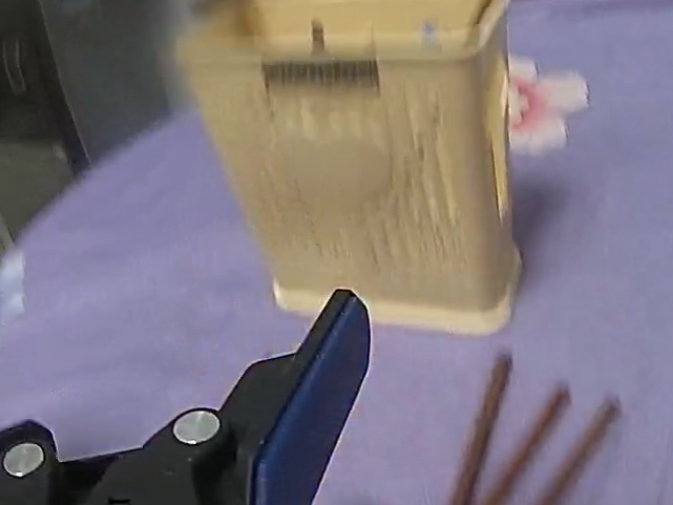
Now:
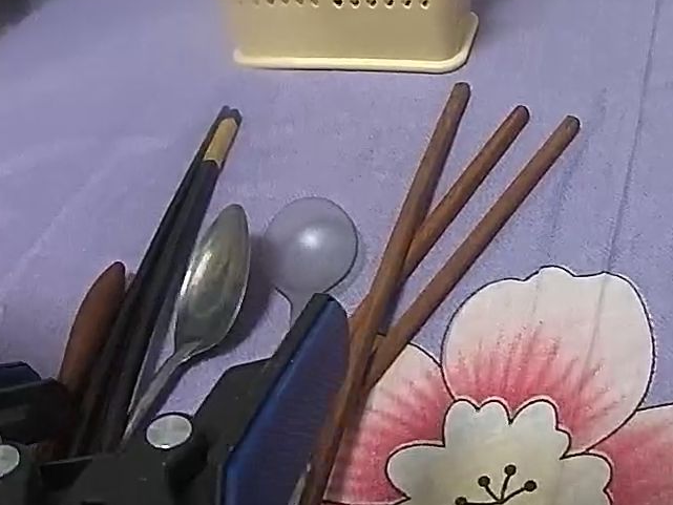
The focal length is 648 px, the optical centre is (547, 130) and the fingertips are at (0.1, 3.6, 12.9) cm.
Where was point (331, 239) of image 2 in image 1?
out of view
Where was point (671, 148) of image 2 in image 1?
out of view
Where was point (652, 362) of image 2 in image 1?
out of view
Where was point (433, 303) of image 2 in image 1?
out of view
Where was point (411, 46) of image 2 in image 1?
[451, 307]
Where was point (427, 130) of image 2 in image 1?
[470, 414]
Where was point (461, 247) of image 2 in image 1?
out of view
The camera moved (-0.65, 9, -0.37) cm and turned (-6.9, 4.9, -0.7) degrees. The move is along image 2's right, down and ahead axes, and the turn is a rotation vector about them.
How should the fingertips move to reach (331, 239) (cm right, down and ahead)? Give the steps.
Same point in image 1: out of view, so can't triangulate
Depth by eye ≈ 21.6 cm
Right of the camera ≈ -7.6 cm
Down from the camera ≈ 3.8 cm
Offset = (right, down, depth) - fingertips = (-7.6, 3.8, 21.6) - (0.1, 3.6, 12.9) = (-7.7, 0.2, 8.7) cm
Is that point where the fingertips would close? no
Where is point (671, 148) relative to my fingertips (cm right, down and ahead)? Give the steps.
Same point in image 1: out of view, so can't triangulate
Depth by eye ≈ 27.3 cm
Right of the camera = (x - centre x) · depth / focal length = (671 - 547) · 27.3 / 648 = 5.2 cm
Down from the camera = (y - centre y) · depth / focal length = (148 - 130) · 27.3 / 648 = 0.8 cm
Offset = (right, down, depth) - fingertips = (5.2, 0.8, 27.3) - (0.1, 3.6, 12.9) = (5.1, -2.8, 14.4) cm
Is that point where the fingertips would close? no
